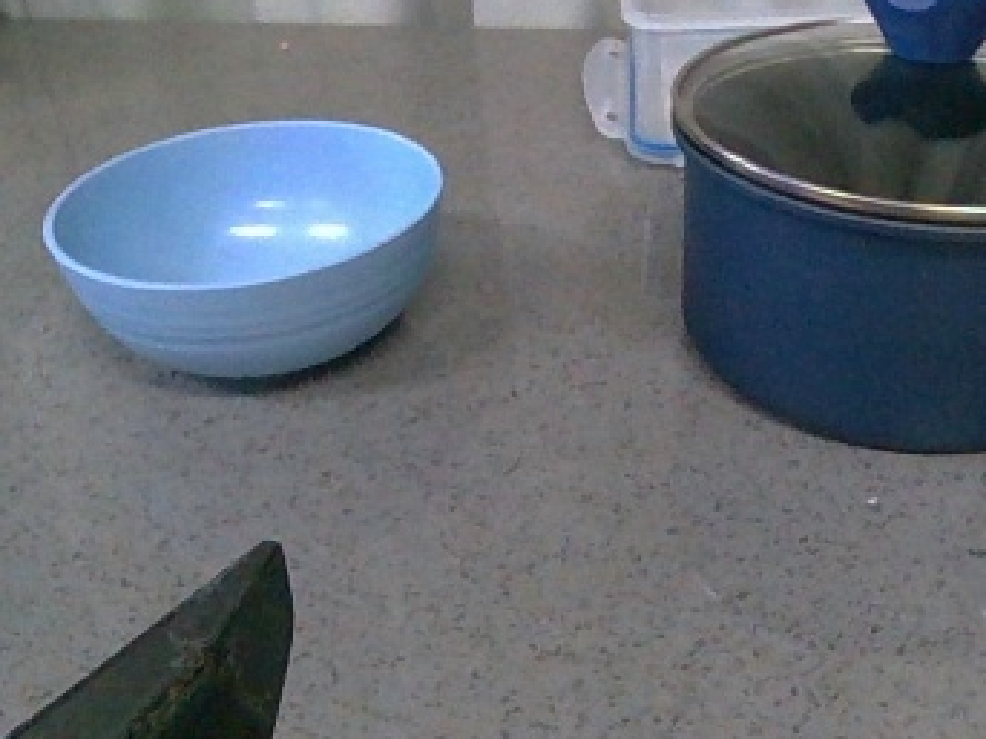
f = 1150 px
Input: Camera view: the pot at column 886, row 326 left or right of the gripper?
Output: Right
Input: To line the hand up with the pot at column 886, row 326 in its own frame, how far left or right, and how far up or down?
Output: Right by 6.3 cm / down by 10.1 cm
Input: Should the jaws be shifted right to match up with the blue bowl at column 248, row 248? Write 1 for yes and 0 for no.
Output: 0
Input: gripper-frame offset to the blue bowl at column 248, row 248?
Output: Left by 16.5 cm / down by 13.3 cm / forward by 33.0 cm
